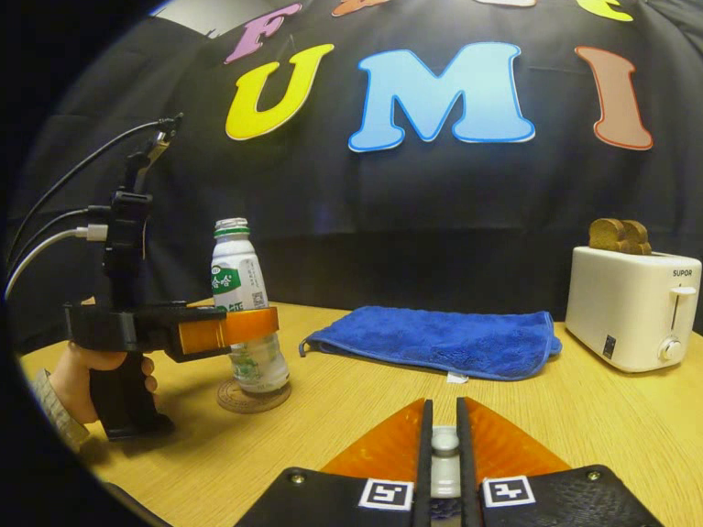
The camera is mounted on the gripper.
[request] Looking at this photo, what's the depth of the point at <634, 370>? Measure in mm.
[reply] 205 mm.
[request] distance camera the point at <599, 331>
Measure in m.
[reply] 0.287 m.
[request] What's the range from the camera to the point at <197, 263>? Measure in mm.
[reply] 821 mm.
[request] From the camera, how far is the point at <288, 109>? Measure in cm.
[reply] 64.6 cm.
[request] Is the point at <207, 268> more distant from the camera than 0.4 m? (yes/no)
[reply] Yes.
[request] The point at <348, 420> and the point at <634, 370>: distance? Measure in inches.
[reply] 13.6 in.
